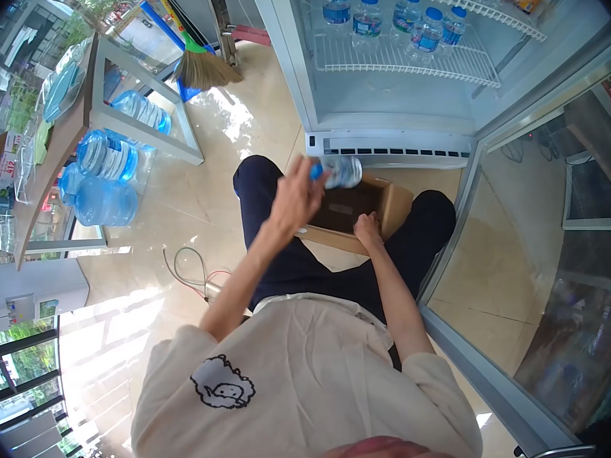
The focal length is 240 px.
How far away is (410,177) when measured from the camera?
3.127ft

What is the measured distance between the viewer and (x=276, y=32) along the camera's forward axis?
27.6 cm

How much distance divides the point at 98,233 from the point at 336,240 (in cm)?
156.6

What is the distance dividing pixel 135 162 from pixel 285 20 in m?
1.34

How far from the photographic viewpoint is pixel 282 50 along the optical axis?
12.76 inches

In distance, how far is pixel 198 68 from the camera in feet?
3.35

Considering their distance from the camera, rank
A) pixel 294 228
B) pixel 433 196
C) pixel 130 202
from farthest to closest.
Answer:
1. pixel 130 202
2. pixel 433 196
3. pixel 294 228

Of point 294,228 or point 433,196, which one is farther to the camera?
point 433,196

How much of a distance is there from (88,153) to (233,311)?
4.243ft

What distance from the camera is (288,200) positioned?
38.9cm

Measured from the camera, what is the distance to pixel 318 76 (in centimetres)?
62.7

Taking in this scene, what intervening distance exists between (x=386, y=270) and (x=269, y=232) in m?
0.26

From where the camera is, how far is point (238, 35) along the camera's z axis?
767 millimetres

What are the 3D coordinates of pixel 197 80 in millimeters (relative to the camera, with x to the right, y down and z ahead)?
(-616, -847, 1074)

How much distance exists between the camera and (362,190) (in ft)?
3.43

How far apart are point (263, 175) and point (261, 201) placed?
69 mm

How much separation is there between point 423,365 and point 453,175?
3.630ft

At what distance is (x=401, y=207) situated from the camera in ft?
2.09

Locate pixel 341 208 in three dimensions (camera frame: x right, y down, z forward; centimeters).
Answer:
(15.3, -8.5, 101.7)

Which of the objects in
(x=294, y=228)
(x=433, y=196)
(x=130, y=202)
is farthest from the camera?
(x=130, y=202)

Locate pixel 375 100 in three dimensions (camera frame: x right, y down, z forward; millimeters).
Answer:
(216, -396, 645)

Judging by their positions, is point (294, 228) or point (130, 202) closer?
point (294, 228)
